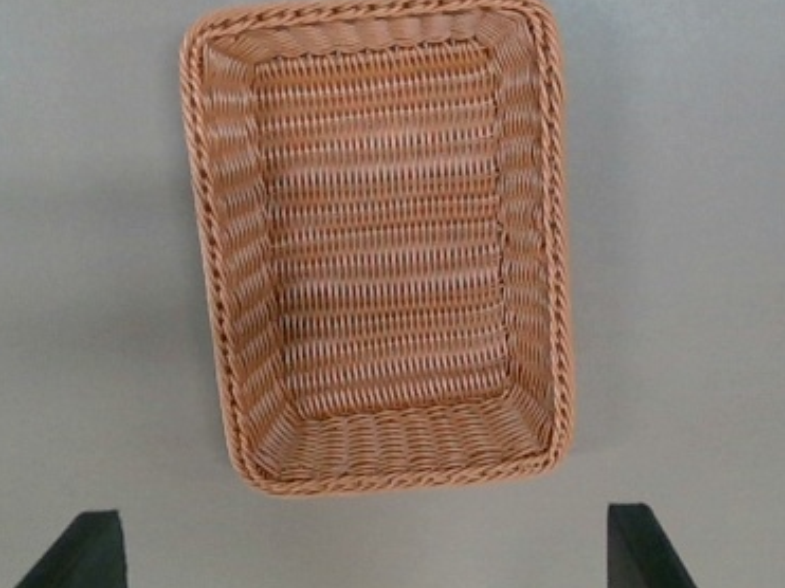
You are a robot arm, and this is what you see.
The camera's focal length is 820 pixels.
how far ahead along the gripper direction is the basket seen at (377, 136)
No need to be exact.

about 0.43 m

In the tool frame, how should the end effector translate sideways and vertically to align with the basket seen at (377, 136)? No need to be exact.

0.02 m to the left, then 0.07 m up

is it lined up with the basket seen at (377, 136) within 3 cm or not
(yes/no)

no

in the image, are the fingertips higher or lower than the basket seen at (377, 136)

lower

